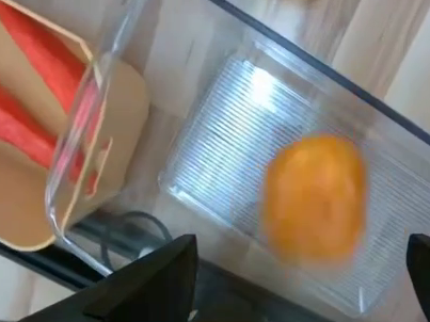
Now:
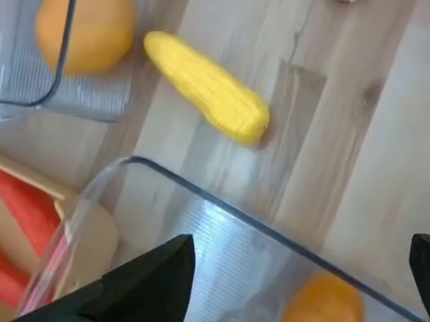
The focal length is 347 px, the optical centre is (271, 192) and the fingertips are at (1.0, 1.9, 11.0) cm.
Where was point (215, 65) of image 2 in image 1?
out of view
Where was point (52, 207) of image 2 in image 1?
[75, 57]
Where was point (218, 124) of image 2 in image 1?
out of view
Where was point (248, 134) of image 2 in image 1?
out of view
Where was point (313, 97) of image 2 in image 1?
out of view
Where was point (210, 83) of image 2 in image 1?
out of view
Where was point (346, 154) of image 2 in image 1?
[411, 13]
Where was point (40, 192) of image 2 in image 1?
[59, 38]
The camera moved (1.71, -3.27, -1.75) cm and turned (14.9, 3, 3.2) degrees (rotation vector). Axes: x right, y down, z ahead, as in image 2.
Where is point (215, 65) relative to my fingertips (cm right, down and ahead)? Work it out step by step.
In image 1: out of view, so can't triangulate
Depth: about 25.6 cm
Right of the camera = (x - centre x) * depth / focal length = (215 - 271) * 25.6 / 347 = -4.1 cm
Down from the camera = (y - centre y) * depth / focal length = (65 - 192) * 25.6 / 347 = -9.4 cm
Offset = (right, down, depth) - fingertips = (-4.1, -9.4, 25.6) - (1.0, 1.9, 11.0) = (-5.1, -11.3, 14.6) cm
Between the fingers? no
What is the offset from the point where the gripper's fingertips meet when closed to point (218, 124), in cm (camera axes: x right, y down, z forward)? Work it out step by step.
In image 1: out of view, so can't triangulate
Depth: about 25.1 cm
Right of the camera = (x - centre x) * depth / focal length = (218 - 271) * 25.1 / 347 = -3.8 cm
Down from the camera = (y - centre y) * depth / focal length = (124 - 192) * 25.1 / 347 = -4.9 cm
Offset = (right, down, depth) - fingertips = (-3.8, -4.9, 25.1) - (1.0, 1.9, 11.0) = (-4.8, -6.8, 14.1) cm
Between the fingers? no
